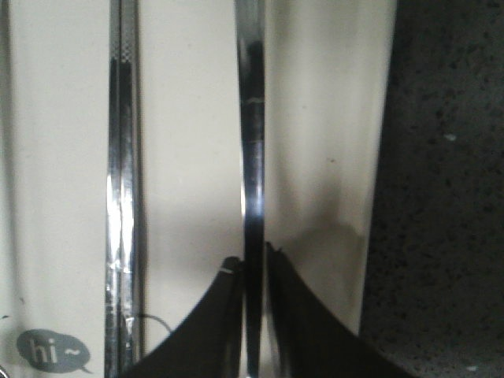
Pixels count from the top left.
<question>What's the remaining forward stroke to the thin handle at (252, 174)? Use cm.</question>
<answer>1.5 centimetres</answer>
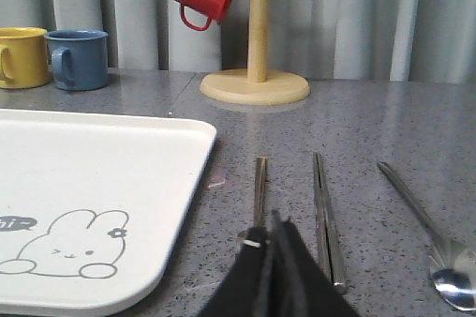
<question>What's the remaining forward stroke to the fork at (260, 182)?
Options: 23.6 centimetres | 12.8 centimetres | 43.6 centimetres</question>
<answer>23.6 centimetres</answer>
